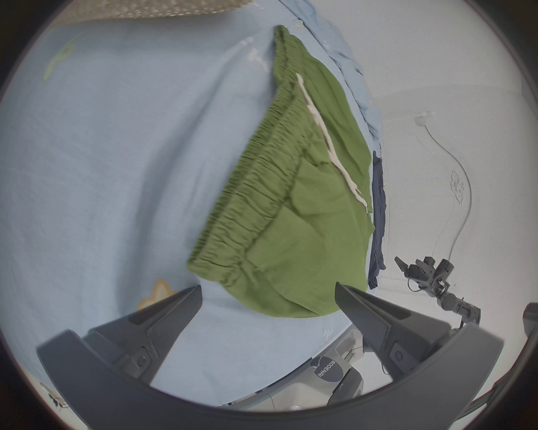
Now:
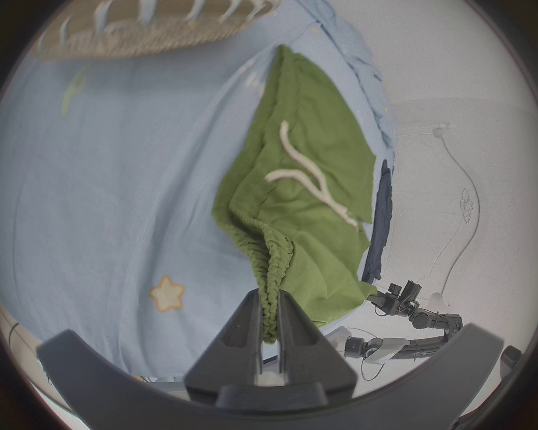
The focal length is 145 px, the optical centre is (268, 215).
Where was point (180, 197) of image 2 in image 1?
[178, 163]
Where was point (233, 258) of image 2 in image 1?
hidden
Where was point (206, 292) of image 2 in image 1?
[218, 300]
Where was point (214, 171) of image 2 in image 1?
[222, 136]
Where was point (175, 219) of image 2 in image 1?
[171, 193]
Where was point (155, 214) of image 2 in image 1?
[143, 185]
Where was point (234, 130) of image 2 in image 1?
[241, 96]
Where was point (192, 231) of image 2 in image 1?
[196, 212]
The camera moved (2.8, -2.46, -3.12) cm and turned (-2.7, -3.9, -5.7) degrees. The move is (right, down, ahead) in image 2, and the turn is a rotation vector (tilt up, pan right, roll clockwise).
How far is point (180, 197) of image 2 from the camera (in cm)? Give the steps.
In image 1: (178, 163)
Lens distortion: too large to triangulate
Estimated depth ≈ 10.9 cm
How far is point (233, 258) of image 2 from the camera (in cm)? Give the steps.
In image 1: hidden, so can't triangulate
Estimated depth ≈ 14.8 cm
